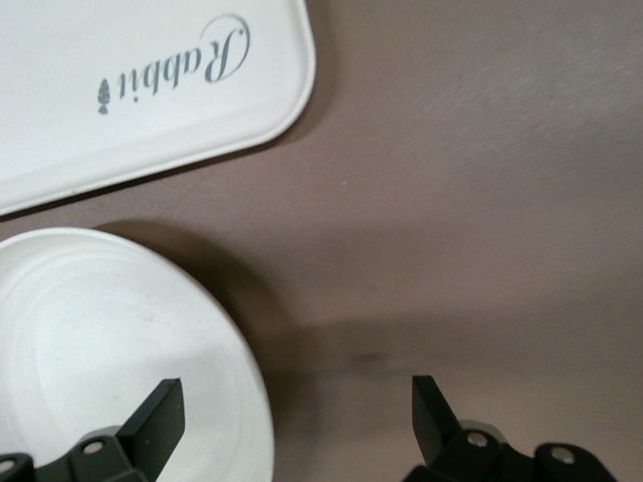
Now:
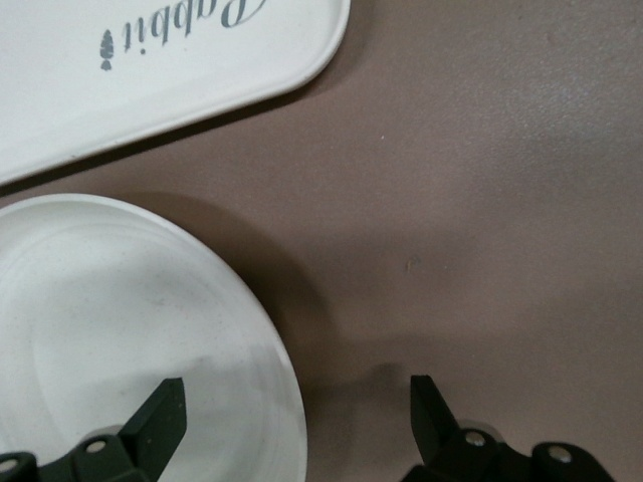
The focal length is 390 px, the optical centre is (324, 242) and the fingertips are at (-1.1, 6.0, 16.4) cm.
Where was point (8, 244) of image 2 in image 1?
[15, 265]
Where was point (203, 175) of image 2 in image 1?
[186, 209]
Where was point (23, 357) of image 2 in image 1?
[27, 364]
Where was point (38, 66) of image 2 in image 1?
[42, 108]
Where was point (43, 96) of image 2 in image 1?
[46, 135]
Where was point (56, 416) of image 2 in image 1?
[56, 415]
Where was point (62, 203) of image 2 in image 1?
[61, 234]
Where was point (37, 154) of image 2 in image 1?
[41, 185]
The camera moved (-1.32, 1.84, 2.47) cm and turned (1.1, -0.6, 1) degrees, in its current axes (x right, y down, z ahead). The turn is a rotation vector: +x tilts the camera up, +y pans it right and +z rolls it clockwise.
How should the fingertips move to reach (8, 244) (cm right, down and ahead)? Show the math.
Same point in image 1: (15, 265)
Lens distortion: small
Corrected for the turn = (15, 265) rotated by (-1.1, 0.6, -1) degrees = (22, 278)
Disparity in y = 278 − 244 = 34 px
Pixels from centre = 278 − 242 = 36 px
Depth = (focal length × move down − pixels from centre × move ahead) / disparity = (390 × 1.84 − 36 × 2.47) / 34 = (717.6 − 88.92) / 34 = 628.68 / 34 = 18.5 cm
Right of the camera ≈ -15.2 cm
Down from the camera ≈ 0.1 cm
Offset = (right, down, depth) − fingertips = (-15.2, 0.1, 18.5) − (-1.1, 6.0, 16.4) = (-14.1, -5.9, 2.1) cm
Between the fingers? no
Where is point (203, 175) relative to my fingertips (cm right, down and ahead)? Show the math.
Same point in image 1: (186, 209)
Lens distortion: small
Corrected for the turn = (186, 209) rotated by (-1.1, 0.6, -1) degrees = (190, 219)
Disparity in y = 219 − 175 = 44 px
Pixels from centre = 219 − 242 = -23 px
Depth = (focal length × move down − pixels from centre × move ahead) / disparity = (390 × 1.84 − (-23) × 2.47) / 44 = (717.6 − (-56.81)) / 44 = 774.41 / 44 = 17.6 cm
Right of the camera = (x − centre x) × depth / focal length = (203 − 324) × 17.6 / 390 = -5.5 cm
Down from the camera = (y − centre y) × depth / focal length = (175 − 242) × 17.6 / 390 = -3.0 cm
Offset = (right, down, depth) − fingertips = (-5.5, -3.0, 17.6) − (-1.1, 6.0, 16.4) = (-4.4, -9.0, 1.2) cm
Between the fingers? no
